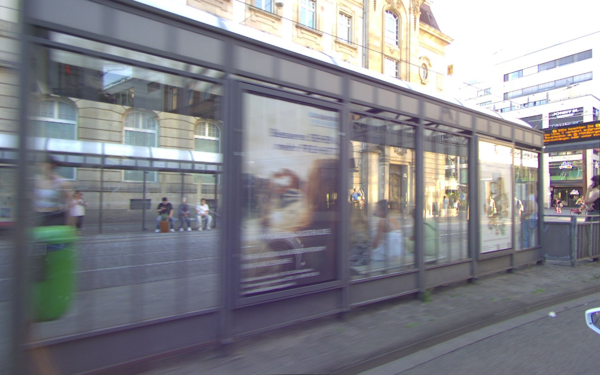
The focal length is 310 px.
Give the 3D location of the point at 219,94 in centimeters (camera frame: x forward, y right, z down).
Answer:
(250, -67, -75)

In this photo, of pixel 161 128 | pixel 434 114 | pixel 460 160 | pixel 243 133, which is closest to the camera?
pixel 243 133

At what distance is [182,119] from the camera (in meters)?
2.40

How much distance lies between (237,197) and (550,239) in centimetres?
659

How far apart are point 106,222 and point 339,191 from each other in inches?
552

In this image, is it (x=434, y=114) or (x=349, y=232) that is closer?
(x=349, y=232)

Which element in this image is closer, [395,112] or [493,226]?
[395,112]

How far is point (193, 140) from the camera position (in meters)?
17.3

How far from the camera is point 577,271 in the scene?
18.2 feet

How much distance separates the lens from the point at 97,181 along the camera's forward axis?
14.2m

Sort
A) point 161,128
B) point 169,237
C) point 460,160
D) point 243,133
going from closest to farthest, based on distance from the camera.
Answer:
point 243,133 < point 460,160 < point 169,237 < point 161,128

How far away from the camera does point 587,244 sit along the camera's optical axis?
6.44m

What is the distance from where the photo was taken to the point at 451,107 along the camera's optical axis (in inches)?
174

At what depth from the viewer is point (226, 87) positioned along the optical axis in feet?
8.31

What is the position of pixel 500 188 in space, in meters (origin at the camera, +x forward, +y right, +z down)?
(5.22, 3.36, -0.02)

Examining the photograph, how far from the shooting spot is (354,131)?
5.03 metres

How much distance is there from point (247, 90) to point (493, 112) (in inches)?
198

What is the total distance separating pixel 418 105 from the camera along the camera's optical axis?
4006mm

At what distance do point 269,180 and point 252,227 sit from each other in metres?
0.45

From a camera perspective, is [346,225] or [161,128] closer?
[346,225]

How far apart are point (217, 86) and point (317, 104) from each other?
1.02 meters

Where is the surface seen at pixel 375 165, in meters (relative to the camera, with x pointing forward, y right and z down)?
(23.77, 5.66, -1.82)

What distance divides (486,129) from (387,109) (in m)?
2.36
